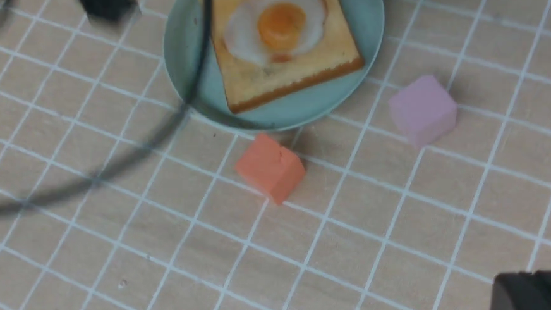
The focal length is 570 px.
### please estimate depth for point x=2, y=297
464 millimetres

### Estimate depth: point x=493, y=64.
441 millimetres

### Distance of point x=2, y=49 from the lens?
564 millimetres

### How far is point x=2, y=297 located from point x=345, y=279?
274 millimetres

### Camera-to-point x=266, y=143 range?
423 millimetres

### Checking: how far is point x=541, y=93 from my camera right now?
423 millimetres

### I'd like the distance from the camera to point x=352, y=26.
479 millimetres

